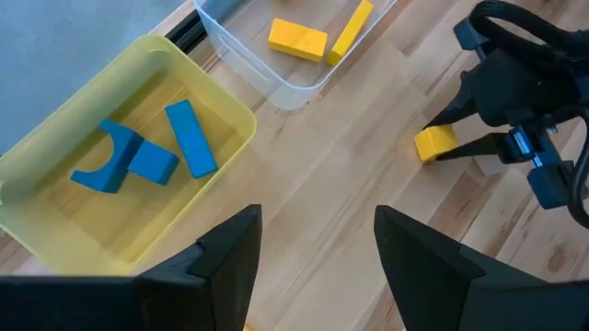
Taking error as where the robot ended minus where it should be, in image x increasing rightward: if it should be at the blue block at x=187, y=129 but ended at the yellow bar at x=297, y=40, is the error negative or positive? Answer in JSON.

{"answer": "positive"}

Panning a tight window horizontally from the yellow bar at x=297, y=40 toward the blue block at x=187, y=129: is that a pan to the right or left? Answer in JSON.

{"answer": "left"}

Ranking the objects by how close they appear to the image's bottom edge, closest first, does the blue block at x=187, y=129 rank above the yellow bar at x=297, y=40? Answer in JSON.

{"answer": "yes"}

